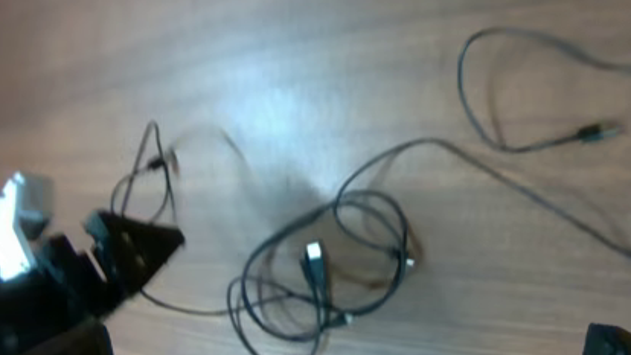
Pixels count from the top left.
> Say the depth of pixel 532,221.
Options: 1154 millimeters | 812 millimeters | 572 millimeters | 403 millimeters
403 millimeters
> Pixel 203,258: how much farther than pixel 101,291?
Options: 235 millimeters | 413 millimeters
235 millimeters
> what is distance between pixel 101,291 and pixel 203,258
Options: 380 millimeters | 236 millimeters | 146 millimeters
236 millimeters
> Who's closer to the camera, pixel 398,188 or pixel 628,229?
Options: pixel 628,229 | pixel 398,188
pixel 628,229
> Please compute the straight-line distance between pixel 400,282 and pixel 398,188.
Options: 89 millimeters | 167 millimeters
89 millimeters
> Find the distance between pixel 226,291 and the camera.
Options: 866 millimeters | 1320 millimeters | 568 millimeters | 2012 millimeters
568 millimeters
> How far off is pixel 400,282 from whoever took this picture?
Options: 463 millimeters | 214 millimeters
463 millimeters
